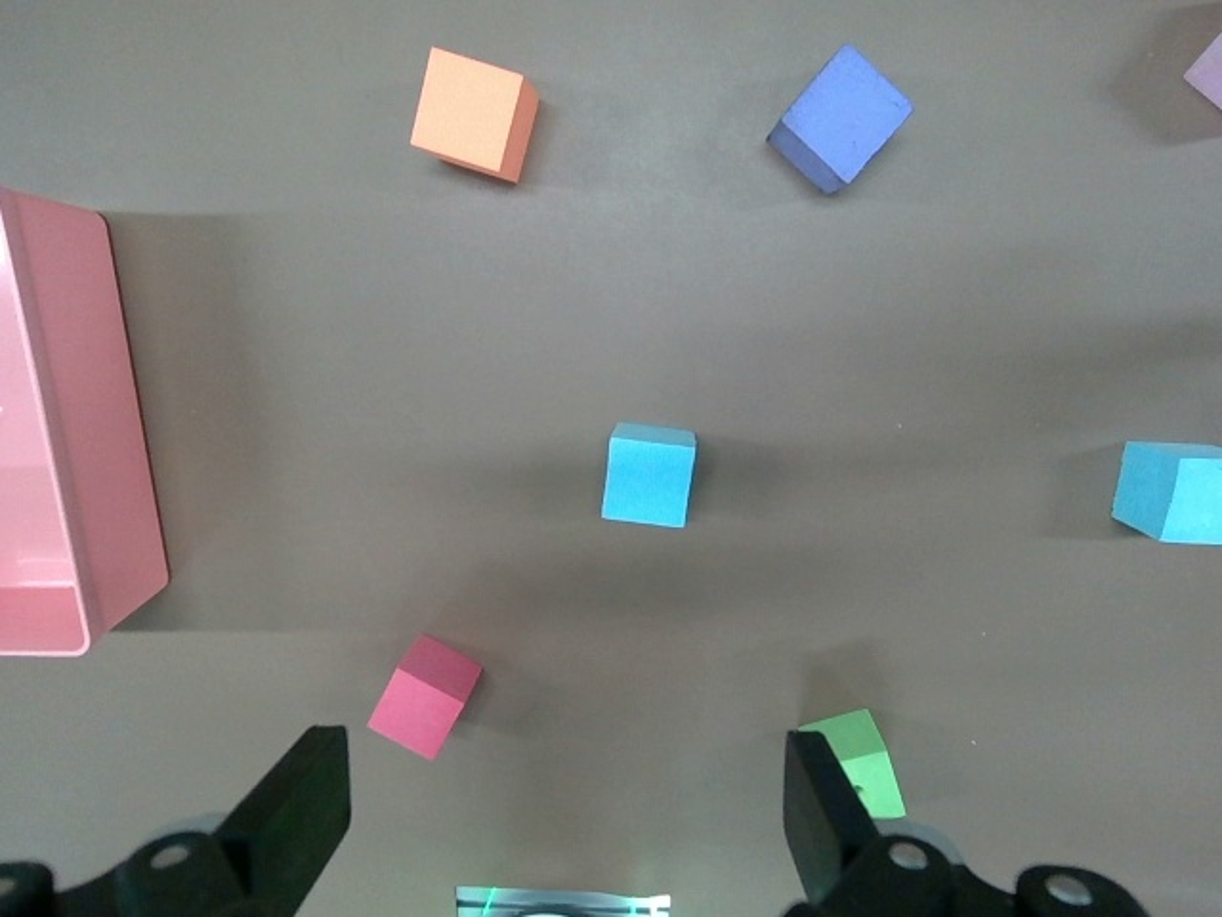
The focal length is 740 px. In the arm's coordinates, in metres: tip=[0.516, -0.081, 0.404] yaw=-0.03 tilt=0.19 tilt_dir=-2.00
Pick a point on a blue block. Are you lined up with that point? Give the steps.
Blue block: pixel (850, 109)
Spot straight below the gripper: (642, 408)
Error right in the image: about 0.132 m
Error up in the image: about 0.194 m
Image right, in the arm's axes = (cos(yaw), sin(yaw)) = (cos(-0.03), sin(-0.03)) = (1.000, -0.030)
Image up, in the arm's axes = (-sin(yaw), cos(yaw)) = (0.030, 1.000)
Move = error right * image right + error up * image up = 0.132 * (1.000, -0.030) + 0.194 * (0.030, 1.000) = (0.138, 0.190) m
Target = tip + move = (0.516, -0.081) + (0.138, 0.190) = (0.654, 0.109) m
Distance to move = sqrt(0.138^2 + 0.190^2) = 0.235 m
Lined up (within 0.02 m)? 0.235 >= 0.02, so no
